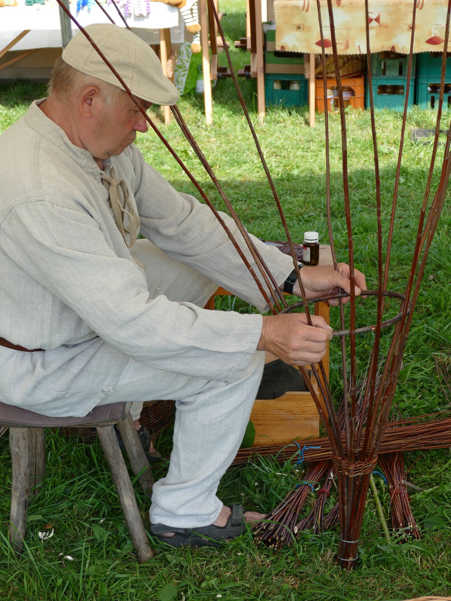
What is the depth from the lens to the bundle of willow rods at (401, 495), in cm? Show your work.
Edges: (389, 453), (407, 533)
Physical size across the line of sight ~ 25.9 cm
Apparent size = sqrt((407 - 389)**2 + (533 - 453)**2) = 82 px
Focal length ~ 740 px
Distance = focal length * physical size / apparent size = 740 * 25.9 / 82 = 233.7 cm
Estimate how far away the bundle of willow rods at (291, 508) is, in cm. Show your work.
Edges: (332, 463), (261, 541)
Physical size across the line of sight ~ 32.2 cm
Apparent size = sqrt((332 - 261)**2 + (541 - 463)**2) = 105 px
Distance = focal length * physical size / apparent size = 740 * 32.2 / 105 = 226.9 cm
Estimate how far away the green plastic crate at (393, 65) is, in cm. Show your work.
Edges: (371, 65), (415, 65)
Physical size across the line of sight ~ 39.1 cm
Apparent size = 415 - 371 = 44 px
Distance = focal length * physical size / apparent size = 740 * 39.1 / 44 = 657.6 cm
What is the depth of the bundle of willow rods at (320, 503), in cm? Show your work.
Edges: (334, 469), (298, 531)
Physical size across the line of sight ~ 21.9 cm
Apparent size = sqrt((334 - 298)**2 + (531 - 469)**2) = 72 px
Distance = focal length * physical size / apparent size = 740 * 21.9 / 72 = 225.1 cm
